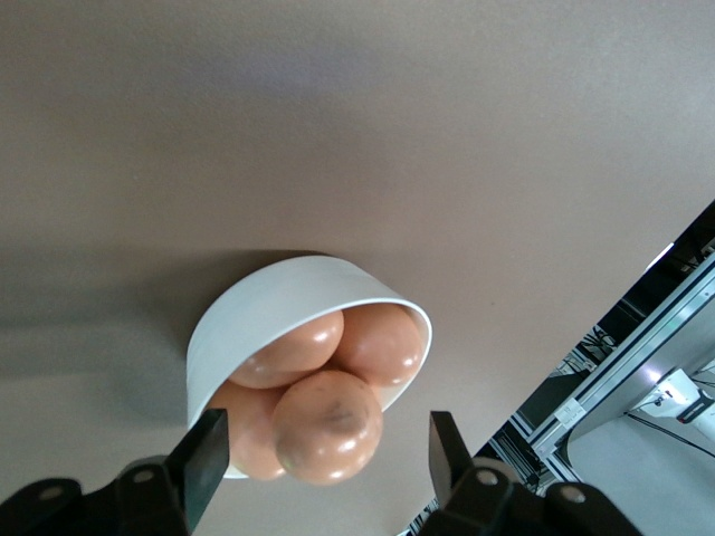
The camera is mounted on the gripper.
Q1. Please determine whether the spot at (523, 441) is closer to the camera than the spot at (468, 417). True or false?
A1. False

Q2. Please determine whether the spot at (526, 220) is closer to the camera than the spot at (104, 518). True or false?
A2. False

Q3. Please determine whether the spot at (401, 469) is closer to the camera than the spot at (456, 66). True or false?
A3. False

